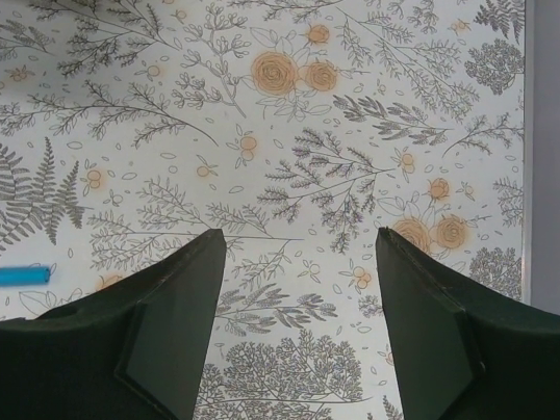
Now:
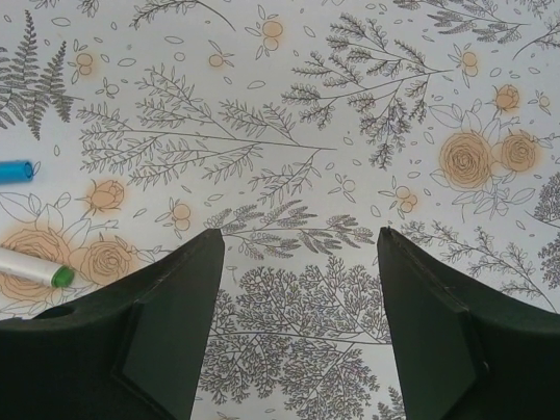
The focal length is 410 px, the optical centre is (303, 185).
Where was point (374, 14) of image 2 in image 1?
[329, 127]
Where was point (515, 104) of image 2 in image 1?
[446, 193]
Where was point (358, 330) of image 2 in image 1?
[327, 391]
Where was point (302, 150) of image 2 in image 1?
[275, 241]
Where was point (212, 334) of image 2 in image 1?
[204, 403]
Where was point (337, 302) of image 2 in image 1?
[308, 368]
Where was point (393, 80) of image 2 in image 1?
[347, 180]
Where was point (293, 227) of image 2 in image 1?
[269, 306]
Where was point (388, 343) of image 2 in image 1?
[353, 401]
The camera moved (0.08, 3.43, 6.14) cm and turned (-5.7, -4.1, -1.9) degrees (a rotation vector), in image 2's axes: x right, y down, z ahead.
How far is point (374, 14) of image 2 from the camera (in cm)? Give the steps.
Same point in image 1: (329, 127)
Lens distortion: small
With the camera's turn undone = (329, 127) rotated by (5.7, 4.1, 1.9) degrees = (362, 85)
Parallax in y = 85 - 14 = 71 px
Pixels from centre = 85 - 185 = -100 px
Depth = (focal length × move down - pixels from centre × move ahead) / parallax = (410 × 3.43 - (-100) × 6.14) / 71 = (1406.3 - (-614)) / 71 = 2020.3 / 71 = 28.5 cm
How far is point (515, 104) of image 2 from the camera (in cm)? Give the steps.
Same point in image 1: (446, 193)
Lens distortion: small
With the camera's turn undone = (446, 193) rotated by (5.7, 4.1, 1.9) degrees = (481, 157)
Parallax in y = 157 - 104 = 53 px
Pixels from centre = 157 - 185 = -28 px
Depth = (focal length × move down - pixels from centre × move ahead) / parallax = (410 × 3.43 - (-28) × 6.14) / 53 = (1406.3 - (-171.92)) / 53 = 1578.22 / 53 = 29.8 cm
